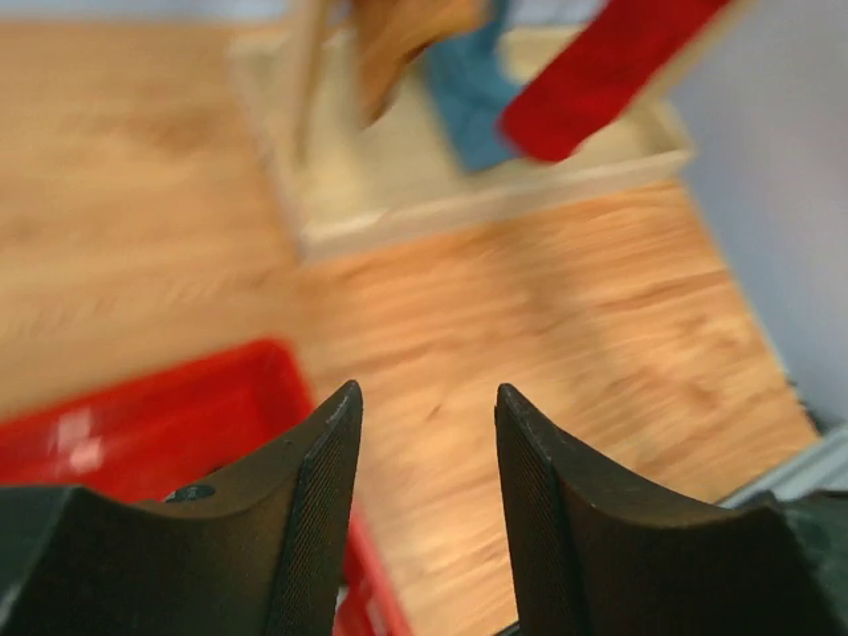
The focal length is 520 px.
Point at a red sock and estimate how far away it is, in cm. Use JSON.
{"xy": [587, 86], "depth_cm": 35.7}
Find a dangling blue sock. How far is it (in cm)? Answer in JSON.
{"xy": [469, 85], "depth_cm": 64.5}
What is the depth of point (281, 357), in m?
0.402
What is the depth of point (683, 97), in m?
0.797
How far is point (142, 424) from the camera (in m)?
0.406
